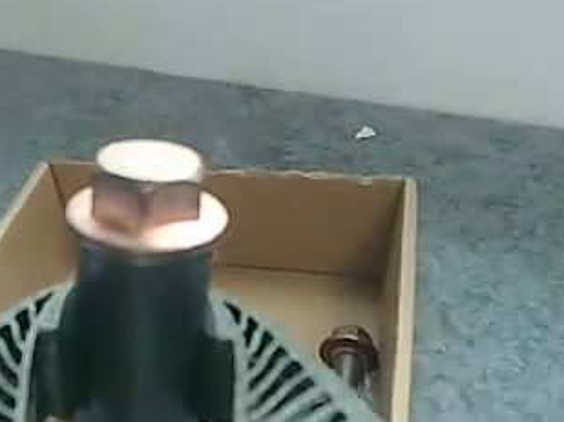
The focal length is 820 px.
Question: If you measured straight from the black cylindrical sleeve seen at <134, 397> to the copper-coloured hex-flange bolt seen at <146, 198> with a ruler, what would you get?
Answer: about 29 millimeters

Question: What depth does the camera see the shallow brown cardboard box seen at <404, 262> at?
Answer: about 279 millimeters

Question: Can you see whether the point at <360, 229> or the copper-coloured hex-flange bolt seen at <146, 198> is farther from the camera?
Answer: the point at <360, 229>

